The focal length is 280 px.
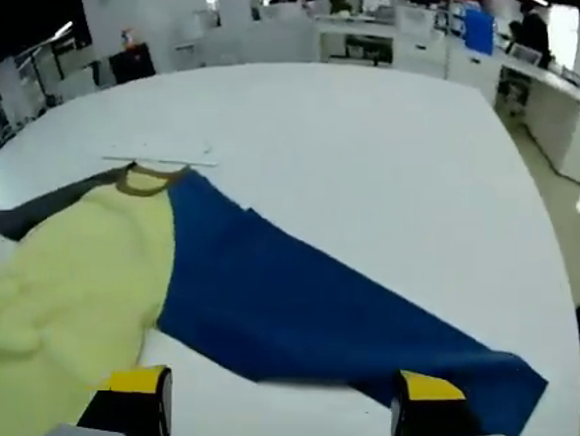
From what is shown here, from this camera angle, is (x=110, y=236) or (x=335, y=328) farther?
(x=110, y=236)

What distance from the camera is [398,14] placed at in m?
1.584

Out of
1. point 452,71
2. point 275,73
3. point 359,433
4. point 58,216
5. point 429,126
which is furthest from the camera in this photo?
point 452,71

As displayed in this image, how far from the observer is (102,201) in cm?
33.6

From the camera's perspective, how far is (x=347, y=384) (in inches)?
6.32

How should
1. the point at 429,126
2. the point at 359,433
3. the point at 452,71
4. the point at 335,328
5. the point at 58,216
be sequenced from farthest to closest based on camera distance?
the point at 452,71
the point at 429,126
the point at 58,216
the point at 335,328
the point at 359,433

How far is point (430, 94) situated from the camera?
54.6 centimetres

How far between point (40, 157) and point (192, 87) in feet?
1.656

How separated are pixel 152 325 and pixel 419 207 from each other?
279mm

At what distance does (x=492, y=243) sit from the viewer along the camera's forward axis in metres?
0.233

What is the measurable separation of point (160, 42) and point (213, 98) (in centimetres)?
258.6

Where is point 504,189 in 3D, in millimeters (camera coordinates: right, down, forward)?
(278, -43, 292)

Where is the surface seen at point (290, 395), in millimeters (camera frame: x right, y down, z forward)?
(1, 114, 159)

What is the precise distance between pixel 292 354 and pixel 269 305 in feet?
0.152

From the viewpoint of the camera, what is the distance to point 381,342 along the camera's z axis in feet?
0.586

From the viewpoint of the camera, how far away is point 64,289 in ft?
0.752

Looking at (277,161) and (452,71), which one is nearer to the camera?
(277,161)

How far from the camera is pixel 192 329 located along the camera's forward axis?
0.193 meters

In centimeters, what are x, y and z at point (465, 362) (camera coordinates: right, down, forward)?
(12.3, 9.6, 15.0)

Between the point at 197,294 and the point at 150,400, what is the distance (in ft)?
0.500

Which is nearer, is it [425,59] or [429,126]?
[429,126]

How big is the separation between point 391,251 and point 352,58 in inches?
159.64

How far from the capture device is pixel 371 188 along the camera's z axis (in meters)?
0.306
